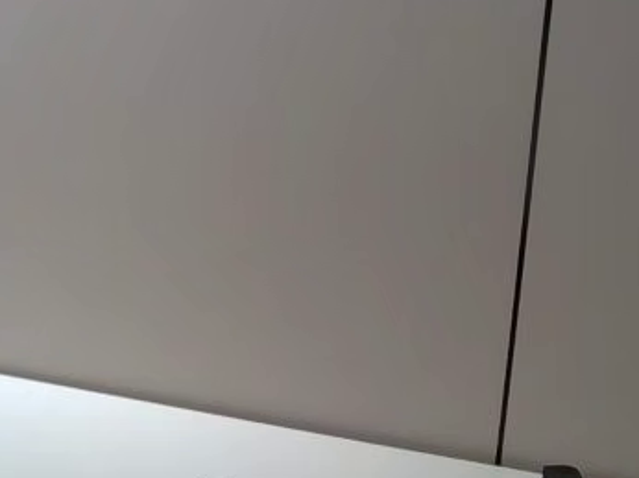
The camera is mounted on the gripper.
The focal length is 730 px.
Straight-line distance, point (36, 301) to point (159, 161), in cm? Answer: approx. 19.7 cm
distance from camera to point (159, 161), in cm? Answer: approx. 58.5 cm
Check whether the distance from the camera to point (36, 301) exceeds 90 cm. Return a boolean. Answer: false
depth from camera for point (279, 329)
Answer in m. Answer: approx. 0.596 m
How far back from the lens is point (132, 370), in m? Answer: approx. 0.656 m
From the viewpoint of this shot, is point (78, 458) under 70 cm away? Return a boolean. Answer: true
